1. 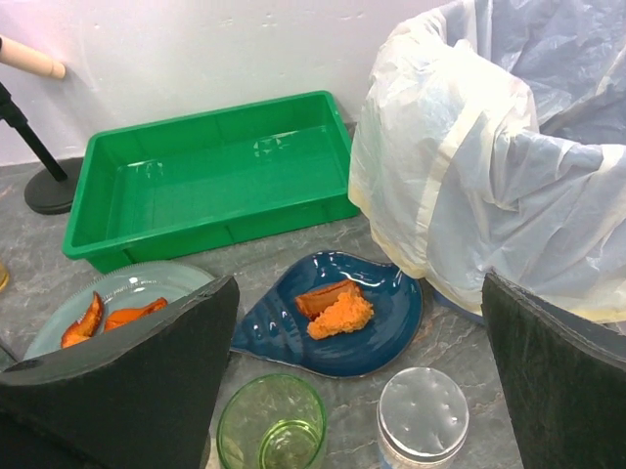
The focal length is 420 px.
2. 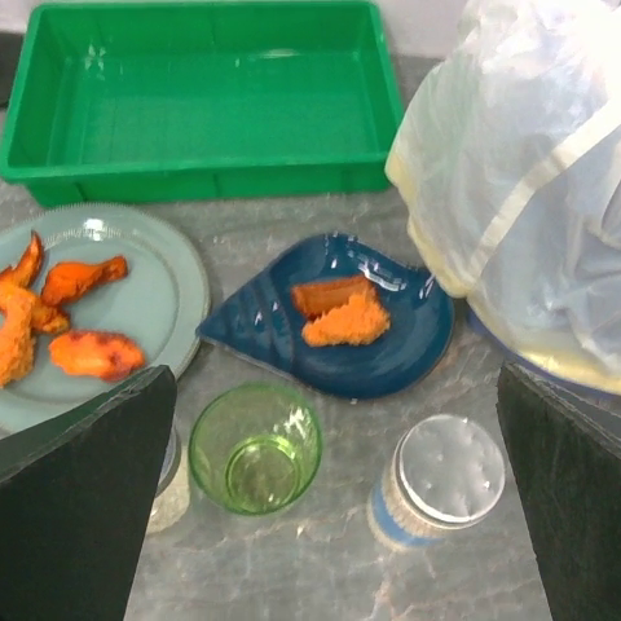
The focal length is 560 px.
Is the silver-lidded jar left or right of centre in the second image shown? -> right
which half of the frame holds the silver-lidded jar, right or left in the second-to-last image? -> right
